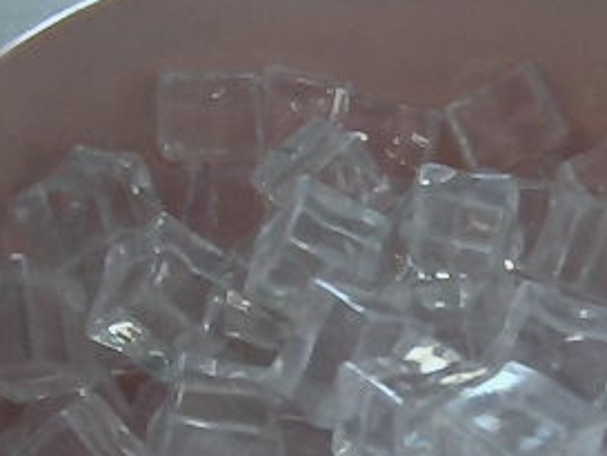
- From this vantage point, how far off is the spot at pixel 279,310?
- 8.1 in.
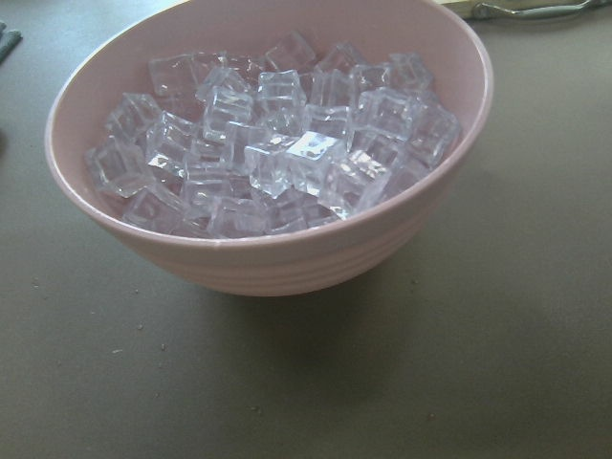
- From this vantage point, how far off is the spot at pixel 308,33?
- 11.3 in.
